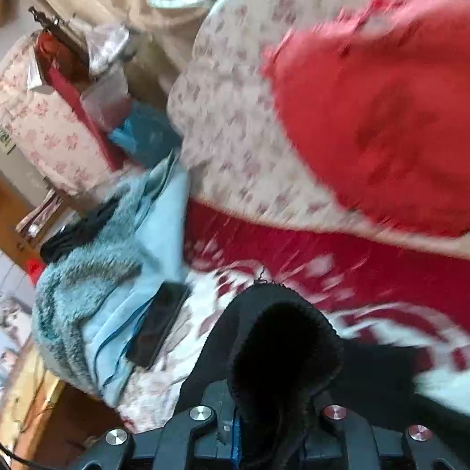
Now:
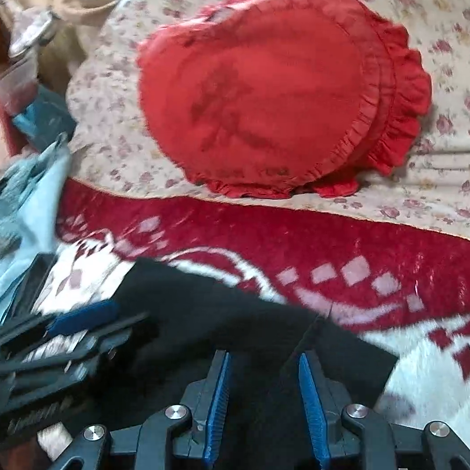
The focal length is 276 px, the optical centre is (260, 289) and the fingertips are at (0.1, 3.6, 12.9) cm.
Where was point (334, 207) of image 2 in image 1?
out of view
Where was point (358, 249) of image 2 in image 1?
out of view
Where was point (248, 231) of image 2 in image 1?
[446, 287]
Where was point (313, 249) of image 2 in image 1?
out of view
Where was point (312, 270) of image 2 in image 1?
out of view
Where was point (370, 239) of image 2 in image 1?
out of view
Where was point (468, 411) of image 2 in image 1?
out of view
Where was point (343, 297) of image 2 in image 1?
out of view
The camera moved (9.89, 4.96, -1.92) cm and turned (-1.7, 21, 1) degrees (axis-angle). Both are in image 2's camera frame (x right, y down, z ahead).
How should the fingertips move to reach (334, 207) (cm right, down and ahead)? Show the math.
Same point in image 1: out of view, so can't triangulate
Depth by eye ≈ 32.5 cm
Right of the camera ≈ 9.3 cm
Down from the camera ≈ -10.2 cm
Offset = (right, down, depth) - fingertips = (9.3, -10.2, 32.5) - (0.1, 3.6, 12.9) = (9.2, -13.8, 19.6) cm
Is that point where the fingertips would close? no
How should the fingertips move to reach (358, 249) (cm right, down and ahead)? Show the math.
Same point in image 1: out of view, so can't triangulate
Depth by eye ≈ 23.7 cm
Right of the camera ≈ 8.9 cm
Down from the camera ≈ -3.7 cm
Offset = (right, down, depth) - fingertips = (8.9, -3.7, 23.7) - (0.1, 3.6, 12.9) = (8.8, -7.3, 10.8) cm
Is that point where the fingertips would close? no
